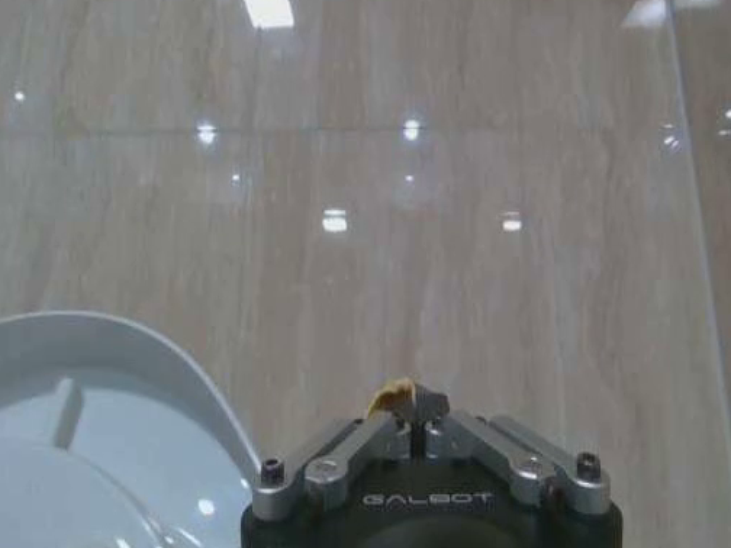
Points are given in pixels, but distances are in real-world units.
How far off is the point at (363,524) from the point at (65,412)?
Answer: 7.1 inches
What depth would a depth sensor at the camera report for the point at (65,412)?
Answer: 9.0 inches
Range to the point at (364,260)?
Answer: 19.5 inches
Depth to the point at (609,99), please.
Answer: 19.7 inches
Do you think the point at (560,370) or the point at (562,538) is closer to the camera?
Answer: the point at (562,538)
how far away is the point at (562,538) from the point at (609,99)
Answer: 19.3 inches
